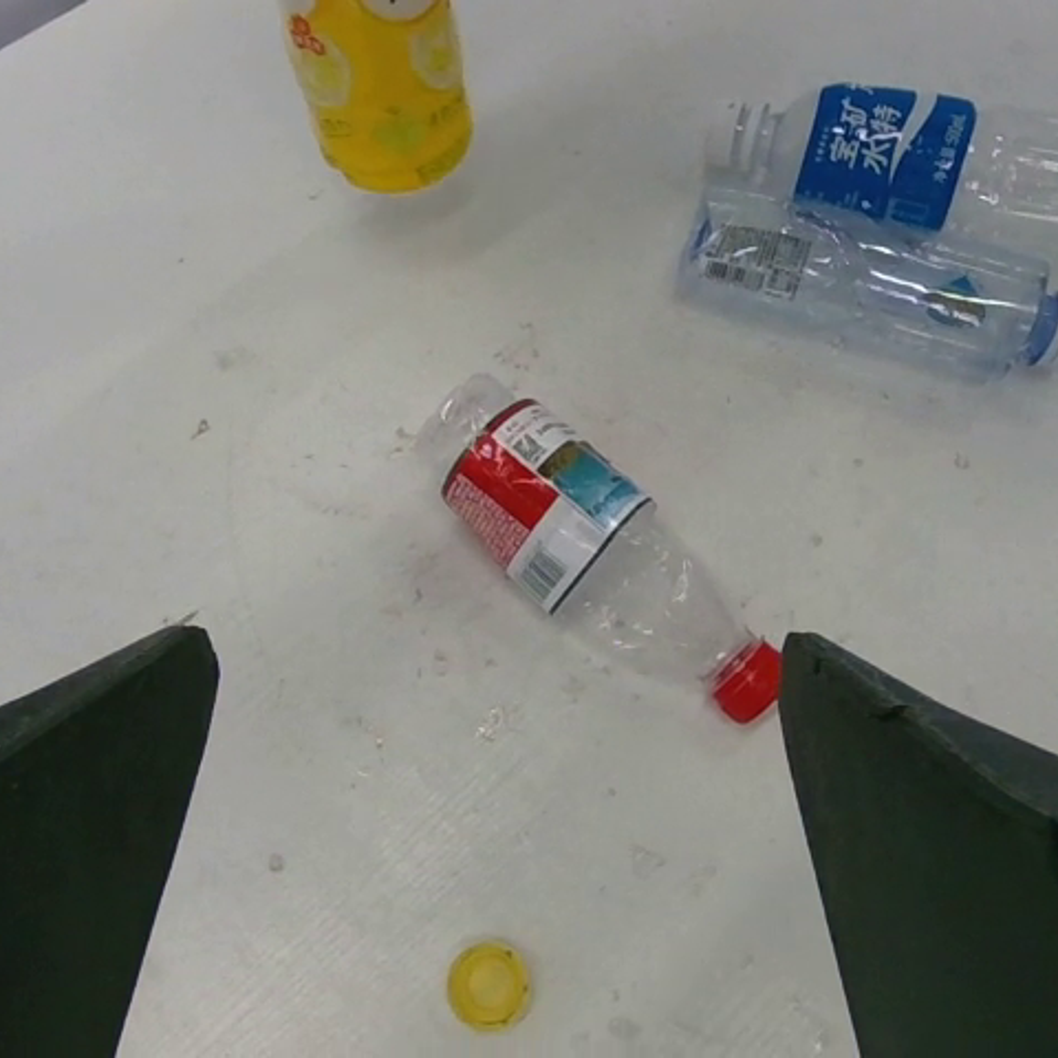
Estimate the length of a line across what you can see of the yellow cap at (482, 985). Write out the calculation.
Actual size ≈ 3.1 cm
Opposite edges: (446, 985), (530, 985)
Apparent size = 530 − 446 = 84 px
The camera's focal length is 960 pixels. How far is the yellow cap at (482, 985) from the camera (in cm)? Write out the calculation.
Distance = focal length × actual size / apparent size = 960 × 3.1 / 84 = 35.4 cm
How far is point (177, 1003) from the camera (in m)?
0.352
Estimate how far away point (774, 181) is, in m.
0.467
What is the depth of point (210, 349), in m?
0.458
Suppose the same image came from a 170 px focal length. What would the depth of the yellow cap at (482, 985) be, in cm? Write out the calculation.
Distance = focal length × actual size / apparent size = 170 × 3.1 / 84 = 6.3 cm
